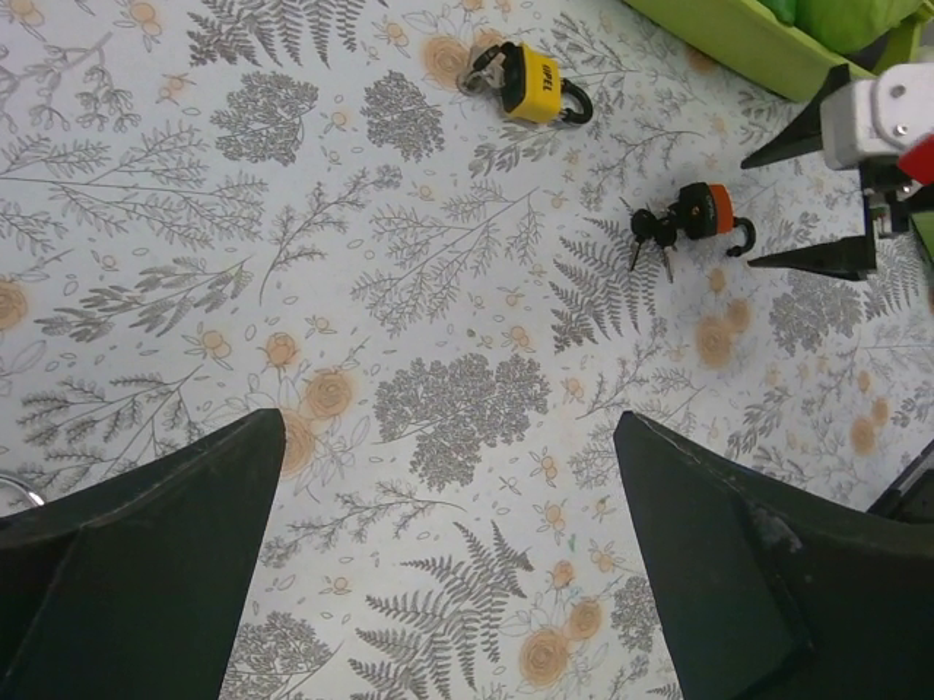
Question: What does the padlock at <530, 83> measure across, in cm? Roughly is fine.
Answer: 5

Question: From the camera, how far is the padlock at <530, 83>, in cm? Roughly is fine.
Answer: 40

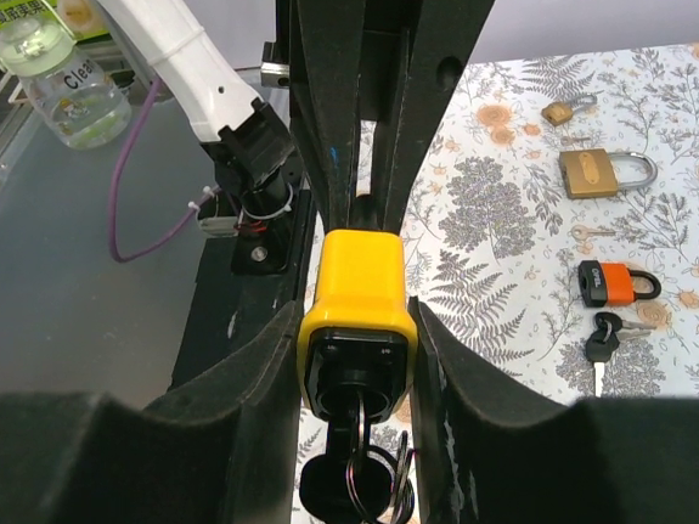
Question: What does the round dust cap measure across, in cm? Roughly is fine.
Answer: 9

Question: From the camera, how far is the round dust cap, in cm? Roughly is fine.
Answer: 62

